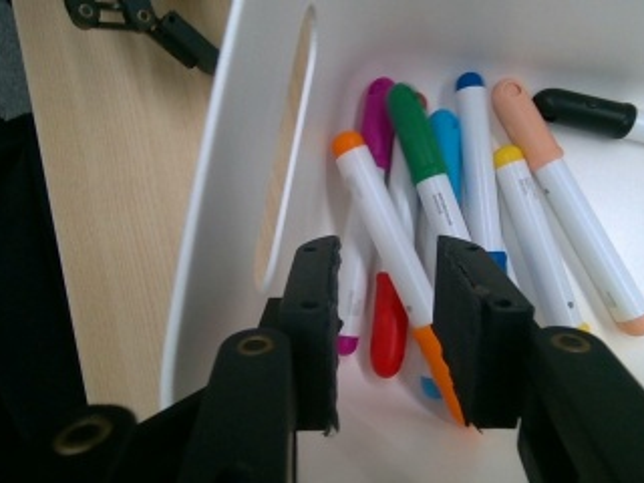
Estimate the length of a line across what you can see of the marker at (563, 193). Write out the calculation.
True size ≈ 13.4 cm
Edges: (500, 81), (643, 333)
Size in the image = √((643 − 500)² + (333 − 81)²) = 290 px
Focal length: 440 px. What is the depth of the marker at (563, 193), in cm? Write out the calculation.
Distance = focal length × true size ÷ size in the image = 440 × 13.4 ÷ 290 = 20.3 cm
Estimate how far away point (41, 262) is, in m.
0.277
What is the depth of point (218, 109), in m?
0.076
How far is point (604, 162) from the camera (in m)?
0.219
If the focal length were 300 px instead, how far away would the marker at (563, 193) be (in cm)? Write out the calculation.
Distance = focal length × true size ÷ size in the image = 300 × 13.4 ÷ 290 = 13.9 cm
